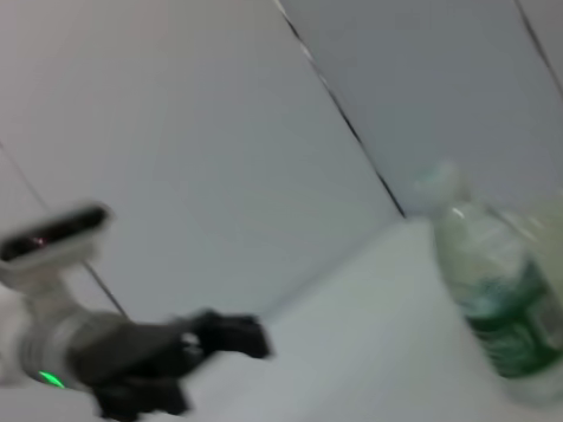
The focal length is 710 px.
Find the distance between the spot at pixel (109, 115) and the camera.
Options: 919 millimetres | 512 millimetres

919 millimetres

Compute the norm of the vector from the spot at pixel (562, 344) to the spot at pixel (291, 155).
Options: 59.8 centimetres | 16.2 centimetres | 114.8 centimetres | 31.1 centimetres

59.8 centimetres

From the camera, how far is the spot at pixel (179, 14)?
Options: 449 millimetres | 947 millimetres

947 millimetres

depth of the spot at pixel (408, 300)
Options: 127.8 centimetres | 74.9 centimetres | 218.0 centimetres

74.9 centimetres

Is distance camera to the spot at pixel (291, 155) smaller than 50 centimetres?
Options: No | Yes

No

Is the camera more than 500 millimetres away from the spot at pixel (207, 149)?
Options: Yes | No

Yes

